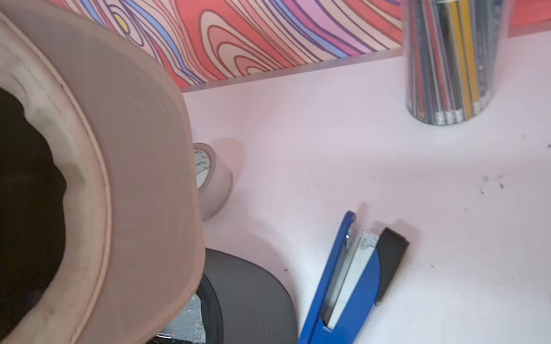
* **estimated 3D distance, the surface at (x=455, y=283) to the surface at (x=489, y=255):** 3.8 centimeters.
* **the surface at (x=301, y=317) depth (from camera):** 29.1 centimeters.
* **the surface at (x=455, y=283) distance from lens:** 25.6 centimeters.
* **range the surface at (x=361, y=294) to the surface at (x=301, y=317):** 7.1 centimeters.
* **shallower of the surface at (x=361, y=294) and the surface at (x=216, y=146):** The surface at (x=361, y=294).
